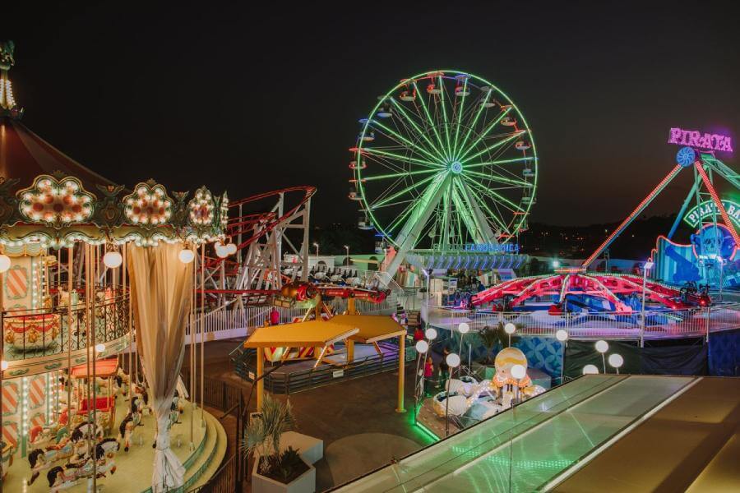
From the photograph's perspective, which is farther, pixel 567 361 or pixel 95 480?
pixel 567 361

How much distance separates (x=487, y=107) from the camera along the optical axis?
2516 centimetres

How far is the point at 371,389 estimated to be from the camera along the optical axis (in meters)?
11.7

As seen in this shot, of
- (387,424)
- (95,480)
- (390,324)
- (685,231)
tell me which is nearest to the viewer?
(95,480)

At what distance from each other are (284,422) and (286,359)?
536 centimetres

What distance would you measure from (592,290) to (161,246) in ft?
47.7

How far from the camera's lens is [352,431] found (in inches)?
361

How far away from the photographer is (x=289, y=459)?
22.7ft

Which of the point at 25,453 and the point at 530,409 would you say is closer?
the point at 530,409

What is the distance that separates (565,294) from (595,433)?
14.1 meters

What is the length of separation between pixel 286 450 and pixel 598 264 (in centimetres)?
3382

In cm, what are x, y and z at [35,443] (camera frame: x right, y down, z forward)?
(-540, 318, 738)

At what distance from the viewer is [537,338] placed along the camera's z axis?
13.3m

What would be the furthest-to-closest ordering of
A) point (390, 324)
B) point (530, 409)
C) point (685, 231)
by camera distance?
point (685, 231)
point (390, 324)
point (530, 409)

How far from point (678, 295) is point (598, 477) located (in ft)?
54.7

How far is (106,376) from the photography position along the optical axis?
28.7 ft

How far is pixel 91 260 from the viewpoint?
17.5 ft

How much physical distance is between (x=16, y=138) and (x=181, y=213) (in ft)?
7.86

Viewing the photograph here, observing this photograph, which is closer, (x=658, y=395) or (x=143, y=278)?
(x=658, y=395)

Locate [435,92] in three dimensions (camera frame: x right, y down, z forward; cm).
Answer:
(349, -823, 2439)

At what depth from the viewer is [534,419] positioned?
3.32 meters

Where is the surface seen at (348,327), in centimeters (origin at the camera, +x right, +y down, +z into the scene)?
(-50, 186, 1048)

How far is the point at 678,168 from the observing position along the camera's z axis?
23.2 meters
